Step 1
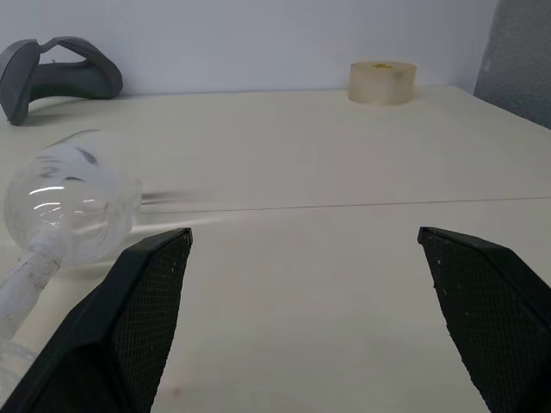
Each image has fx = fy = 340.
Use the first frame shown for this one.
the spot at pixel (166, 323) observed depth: 0.082 m.
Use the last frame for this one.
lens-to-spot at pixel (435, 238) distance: 0.095 m.
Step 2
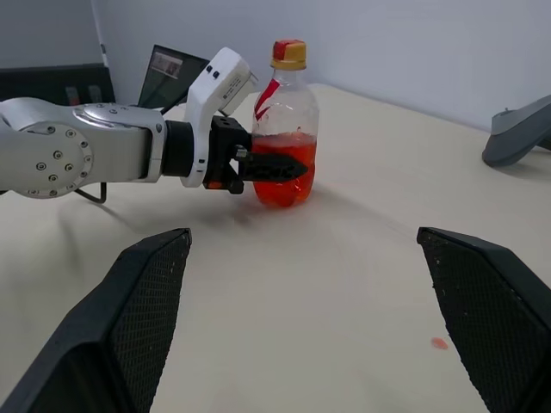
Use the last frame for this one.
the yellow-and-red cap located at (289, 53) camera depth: 0.289 m.
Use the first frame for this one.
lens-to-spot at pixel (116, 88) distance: 0.577 m.
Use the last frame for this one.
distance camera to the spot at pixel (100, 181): 0.264 m.
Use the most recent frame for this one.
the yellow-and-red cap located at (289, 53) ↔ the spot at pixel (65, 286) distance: 0.263 m.
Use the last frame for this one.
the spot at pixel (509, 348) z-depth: 0.065 m.
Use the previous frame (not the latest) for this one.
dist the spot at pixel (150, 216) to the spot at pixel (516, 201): 0.305 m.
